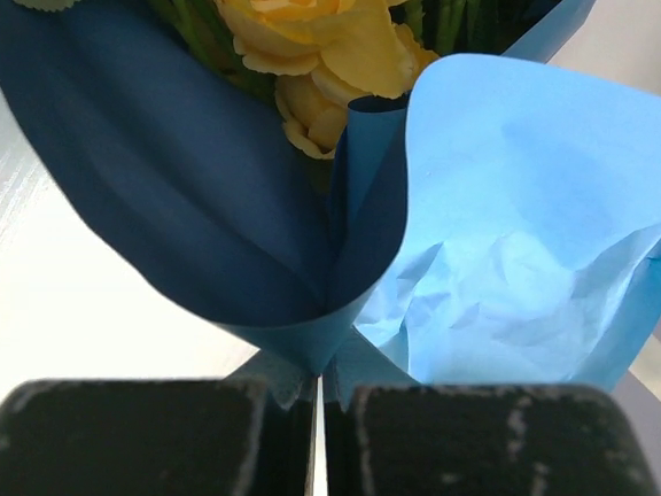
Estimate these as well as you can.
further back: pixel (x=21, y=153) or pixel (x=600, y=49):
pixel (x=600, y=49)
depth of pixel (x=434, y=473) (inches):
1.1
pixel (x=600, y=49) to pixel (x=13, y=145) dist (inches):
14.1
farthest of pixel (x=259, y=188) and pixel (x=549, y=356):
pixel (x=549, y=356)
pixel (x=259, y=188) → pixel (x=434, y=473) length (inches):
4.9
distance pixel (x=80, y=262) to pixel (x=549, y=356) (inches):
10.9
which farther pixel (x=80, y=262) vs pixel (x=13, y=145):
pixel (x=80, y=262)
